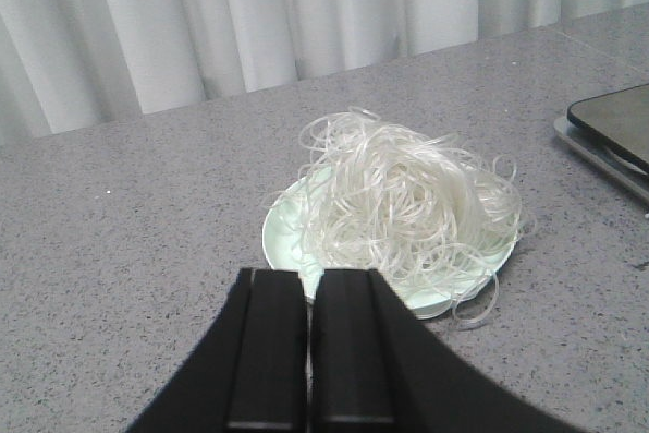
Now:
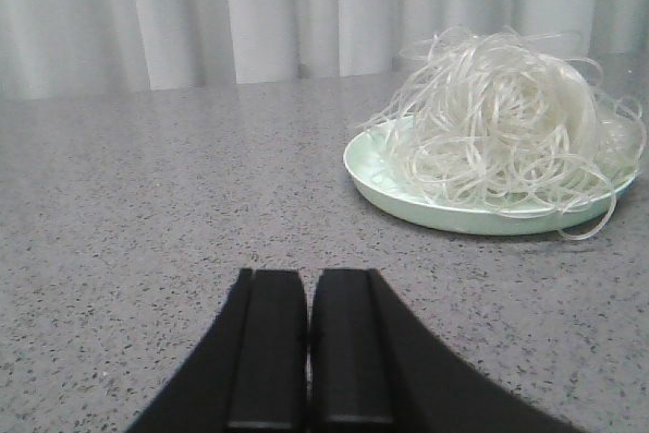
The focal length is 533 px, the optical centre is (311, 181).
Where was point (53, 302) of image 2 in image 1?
out of view
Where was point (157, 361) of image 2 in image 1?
out of view
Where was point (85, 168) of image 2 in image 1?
[6, 271]
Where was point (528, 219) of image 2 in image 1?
[430, 306]
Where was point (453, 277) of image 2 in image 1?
hidden
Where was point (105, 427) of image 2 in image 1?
out of view
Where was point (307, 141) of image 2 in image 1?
[225, 200]
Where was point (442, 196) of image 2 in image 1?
hidden
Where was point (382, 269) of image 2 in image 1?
hidden
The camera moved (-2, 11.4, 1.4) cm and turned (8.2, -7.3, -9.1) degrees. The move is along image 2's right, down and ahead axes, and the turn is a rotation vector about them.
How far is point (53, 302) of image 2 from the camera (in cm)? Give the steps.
In image 1: out of view, so can't triangulate
Depth ≈ 27.5 cm
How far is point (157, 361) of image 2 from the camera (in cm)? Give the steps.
In image 1: out of view, so can't triangulate
Depth ≈ 22.8 cm
